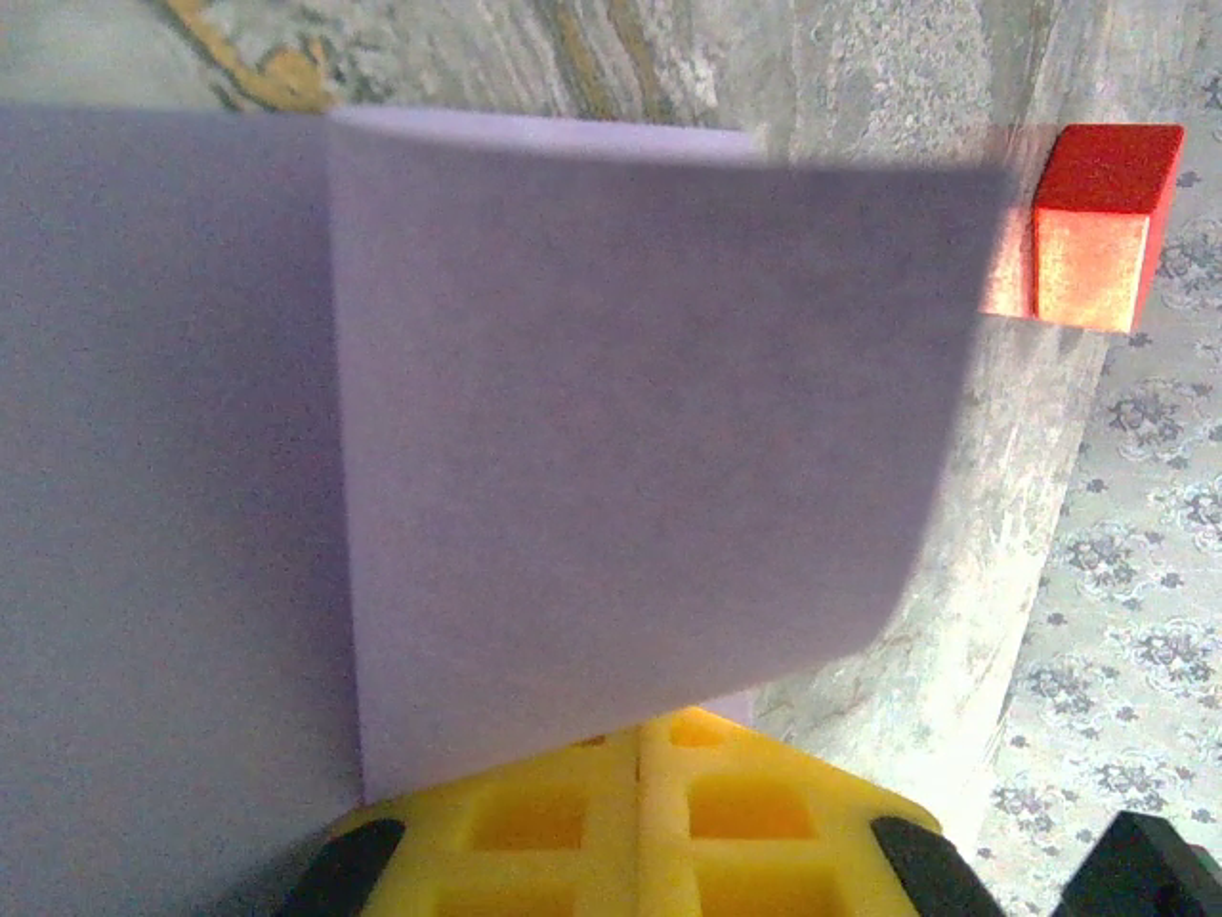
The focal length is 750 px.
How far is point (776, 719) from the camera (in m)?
0.150
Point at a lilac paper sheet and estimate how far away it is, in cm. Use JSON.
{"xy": [652, 392], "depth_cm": 5.7}
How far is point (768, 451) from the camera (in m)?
0.062
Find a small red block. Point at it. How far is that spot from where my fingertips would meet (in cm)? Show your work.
Where the fingertips would meet: at (630, 741), depth ≈ 9.3 cm
Small red block: at (1104, 191), depth ≈ 20.3 cm
Forward = object depth − fingertip depth = 20.3 − 9.3 = 11.0 cm
Right of the fingertips ≈ 13.1 cm
Down from the fingertips ≈ -10.8 cm
Straight-line distance = √(forward² + right² + down²) = √(11.0² + 13.1² + (-10.8)²) = 20.2 cm
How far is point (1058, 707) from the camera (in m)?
0.625
